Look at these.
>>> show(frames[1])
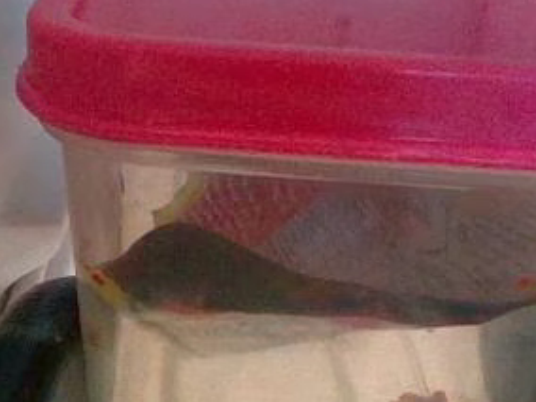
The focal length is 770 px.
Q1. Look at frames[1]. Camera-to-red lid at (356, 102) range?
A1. Its depth is about 5.9 cm.

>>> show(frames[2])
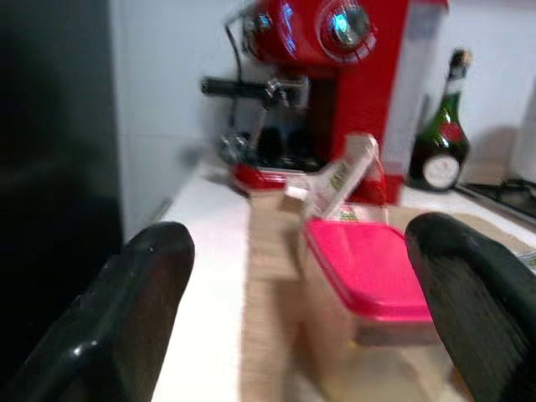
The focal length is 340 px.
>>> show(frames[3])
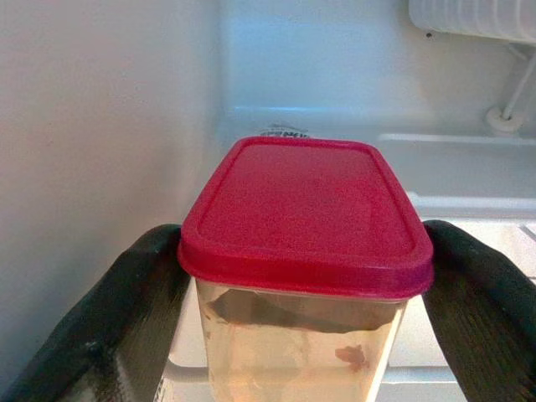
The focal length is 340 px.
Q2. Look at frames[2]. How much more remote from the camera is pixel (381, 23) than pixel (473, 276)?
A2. Pixel (381, 23) sits 33.2 cm further back.

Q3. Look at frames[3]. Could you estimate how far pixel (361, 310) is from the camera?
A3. That's 7.7 cm.

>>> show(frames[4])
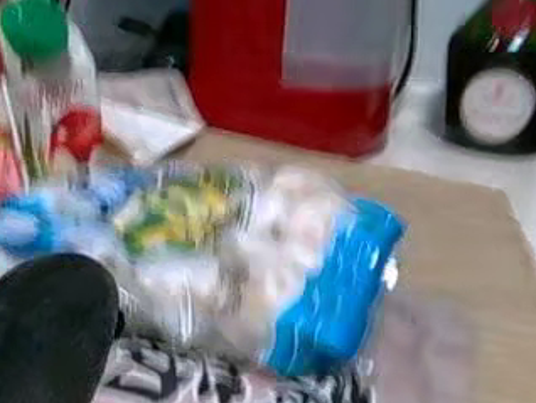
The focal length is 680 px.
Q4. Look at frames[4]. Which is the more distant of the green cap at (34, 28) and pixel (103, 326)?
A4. I'd go with the green cap at (34, 28).

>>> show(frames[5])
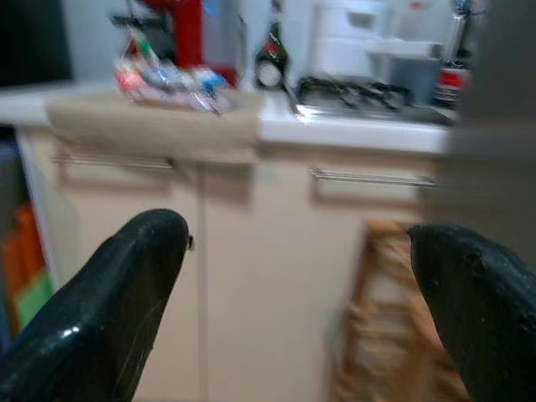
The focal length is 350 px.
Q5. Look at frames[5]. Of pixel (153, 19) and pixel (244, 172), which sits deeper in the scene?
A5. That's pixel (153, 19).

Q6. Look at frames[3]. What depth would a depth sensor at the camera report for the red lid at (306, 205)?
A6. It's about 9.2 cm away.

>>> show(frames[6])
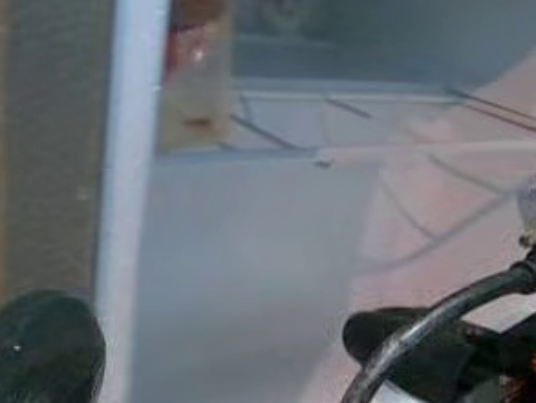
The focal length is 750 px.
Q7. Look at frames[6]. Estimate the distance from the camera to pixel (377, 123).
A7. 44.9 cm.

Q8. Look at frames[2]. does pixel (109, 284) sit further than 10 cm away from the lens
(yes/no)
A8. No.

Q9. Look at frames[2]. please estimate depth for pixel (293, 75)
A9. 46.7 cm.

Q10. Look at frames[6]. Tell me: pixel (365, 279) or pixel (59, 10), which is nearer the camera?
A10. Pretty sure it's pixel (59, 10).

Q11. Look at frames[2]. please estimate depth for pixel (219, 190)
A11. I'd estimate 48.8 cm.

